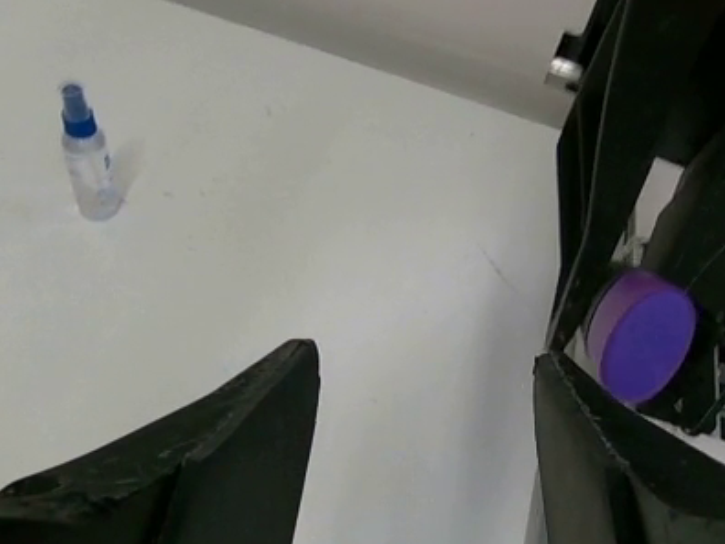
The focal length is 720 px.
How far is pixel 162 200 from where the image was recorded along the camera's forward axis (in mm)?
663

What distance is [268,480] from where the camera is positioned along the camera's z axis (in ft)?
0.38

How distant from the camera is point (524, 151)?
776 mm

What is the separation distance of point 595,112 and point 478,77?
0.67 metres

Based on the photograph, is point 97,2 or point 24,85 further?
point 97,2

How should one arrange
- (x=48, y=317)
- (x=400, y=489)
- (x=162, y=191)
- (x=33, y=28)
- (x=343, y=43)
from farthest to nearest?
1. (x=343, y=43)
2. (x=33, y=28)
3. (x=162, y=191)
4. (x=48, y=317)
5. (x=400, y=489)

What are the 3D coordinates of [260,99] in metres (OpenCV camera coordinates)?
(-0.103, -0.178, 0.762)

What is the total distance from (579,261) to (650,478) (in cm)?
12.5

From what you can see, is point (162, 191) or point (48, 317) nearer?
point (48, 317)

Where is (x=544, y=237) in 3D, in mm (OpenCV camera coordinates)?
(181, -35, 701)

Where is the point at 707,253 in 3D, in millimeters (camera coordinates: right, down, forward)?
(94, -5, 187)

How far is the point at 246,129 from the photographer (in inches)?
28.91

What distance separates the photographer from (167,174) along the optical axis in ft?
2.24

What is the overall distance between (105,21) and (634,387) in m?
0.79

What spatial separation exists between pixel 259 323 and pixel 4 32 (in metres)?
0.43

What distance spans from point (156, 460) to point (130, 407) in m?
0.48

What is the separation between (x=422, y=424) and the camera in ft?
1.84

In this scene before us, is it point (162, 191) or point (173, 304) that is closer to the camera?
point (173, 304)

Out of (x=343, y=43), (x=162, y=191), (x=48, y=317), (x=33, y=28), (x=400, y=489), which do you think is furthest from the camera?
(x=343, y=43)

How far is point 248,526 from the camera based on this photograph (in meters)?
0.10

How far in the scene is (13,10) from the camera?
0.79 m

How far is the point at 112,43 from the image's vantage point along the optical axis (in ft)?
2.57

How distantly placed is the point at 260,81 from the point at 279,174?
137 millimetres
